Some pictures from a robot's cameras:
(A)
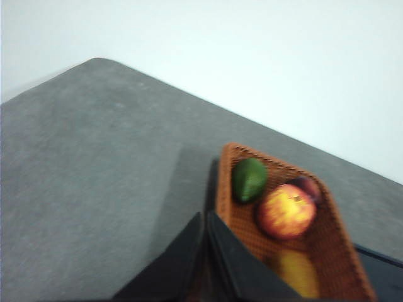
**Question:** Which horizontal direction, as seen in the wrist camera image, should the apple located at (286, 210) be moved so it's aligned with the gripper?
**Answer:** left

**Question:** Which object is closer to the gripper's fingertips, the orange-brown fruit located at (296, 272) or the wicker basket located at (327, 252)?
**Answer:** the orange-brown fruit

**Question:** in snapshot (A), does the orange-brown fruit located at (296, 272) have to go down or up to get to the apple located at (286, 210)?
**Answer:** up

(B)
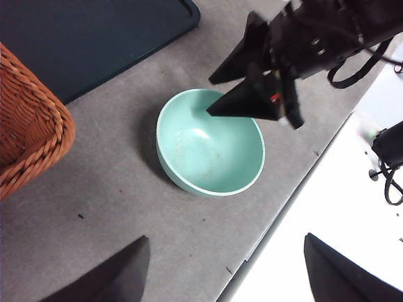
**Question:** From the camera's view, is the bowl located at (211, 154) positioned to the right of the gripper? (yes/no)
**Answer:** no

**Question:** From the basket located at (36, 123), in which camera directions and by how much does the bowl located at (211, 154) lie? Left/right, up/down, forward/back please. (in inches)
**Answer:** right 5.6 inches, down 0.9 inches, forward 4.0 inches

